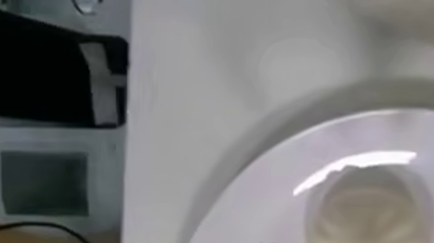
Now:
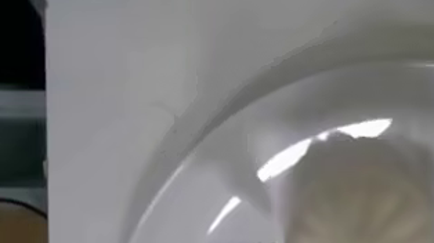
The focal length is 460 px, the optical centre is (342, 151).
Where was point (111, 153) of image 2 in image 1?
[174, 177]
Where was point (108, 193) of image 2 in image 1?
[171, 208]
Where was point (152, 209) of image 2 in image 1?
[209, 217]
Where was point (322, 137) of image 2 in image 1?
[339, 165]
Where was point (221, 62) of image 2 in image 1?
[261, 108]
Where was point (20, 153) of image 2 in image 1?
[61, 184]
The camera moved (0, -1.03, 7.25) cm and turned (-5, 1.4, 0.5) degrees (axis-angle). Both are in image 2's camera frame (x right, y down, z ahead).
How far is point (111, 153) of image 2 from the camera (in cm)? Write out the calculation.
Match in image 1: (174, 177)
Lens distortion: small
Corrected for the turn = (174, 177) rotated by (5, -1.4, -0.5) degrees = (161, 138)
Shift in x = 161 - 111 = 50 px
Pixels from centre = 161 - 342 = -181 px
Depth = (focal length · move right - pixels from centre · move ahead) / shift = (460 · 0 - (-181) · 7.25) / 50 = (0 - (-1312.25)) / 50 = 1312.25 / 50 = 26.2 cm
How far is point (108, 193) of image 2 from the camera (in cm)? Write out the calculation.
Match in image 1: (171, 208)
Lens distortion: small
Corrected for the turn = (171, 208) rotated by (5, -1.4, -0.5) degrees = (160, 169)
Shift in x = 160 - 108 = 52 px
Pixels from centre = 160 - 342 = -182 px
Depth = (focal length · move right - pixels from centre · move ahead) / shift = (460 · 0 - (-182) · 7.25) / 52 = (0 - (-1319.5)) / 52 = 1319.5 / 52 = 25.4 cm
